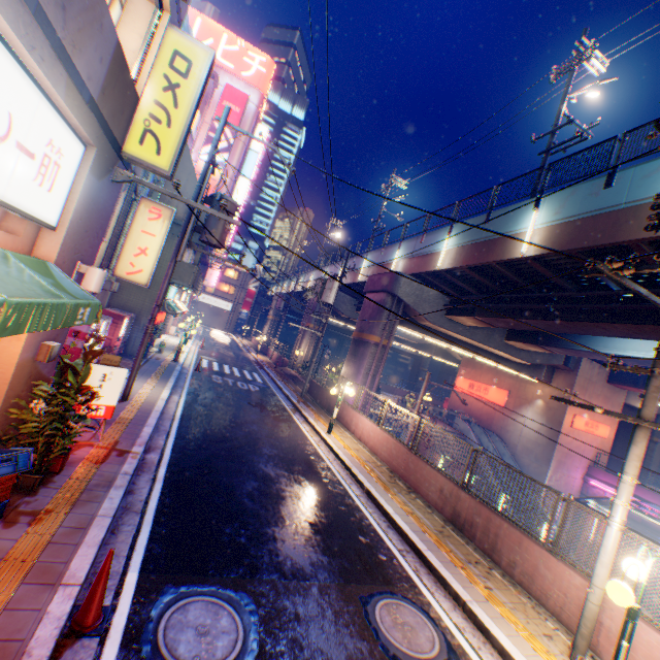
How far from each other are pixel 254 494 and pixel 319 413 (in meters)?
10.2

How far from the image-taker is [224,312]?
6256 centimetres

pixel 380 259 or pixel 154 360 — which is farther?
pixel 380 259

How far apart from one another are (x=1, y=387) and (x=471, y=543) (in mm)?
10222

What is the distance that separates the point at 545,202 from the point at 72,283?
1496 centimetres

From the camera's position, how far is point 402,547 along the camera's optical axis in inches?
300

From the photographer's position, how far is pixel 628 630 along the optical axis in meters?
4.47

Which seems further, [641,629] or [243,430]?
[243,430]

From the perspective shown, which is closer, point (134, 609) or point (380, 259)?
point (134, 609)

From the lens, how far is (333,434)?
14.5 m

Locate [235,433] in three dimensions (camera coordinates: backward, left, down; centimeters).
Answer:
(-1131, 323, 355)

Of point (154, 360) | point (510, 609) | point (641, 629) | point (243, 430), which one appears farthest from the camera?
point (154, 360)

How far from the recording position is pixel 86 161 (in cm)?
491

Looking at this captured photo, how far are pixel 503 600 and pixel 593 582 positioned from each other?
1777 mm

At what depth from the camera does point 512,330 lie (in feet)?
75.0

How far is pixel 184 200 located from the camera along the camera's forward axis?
6219mm

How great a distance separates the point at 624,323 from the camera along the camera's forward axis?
39.7 feet

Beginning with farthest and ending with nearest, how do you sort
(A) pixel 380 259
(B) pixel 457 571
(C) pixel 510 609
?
(A) pixel 380 259 > (B) pixel 457 571 > (C) pixel 510 609

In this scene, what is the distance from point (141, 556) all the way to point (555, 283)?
16.1 meters

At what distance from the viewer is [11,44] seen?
9.91ft

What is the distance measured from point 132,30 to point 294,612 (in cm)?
984

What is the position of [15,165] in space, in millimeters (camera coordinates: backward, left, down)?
(-3574, 3401, -1782)

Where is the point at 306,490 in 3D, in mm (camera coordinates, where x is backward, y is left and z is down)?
(-8883, 625, 4316)
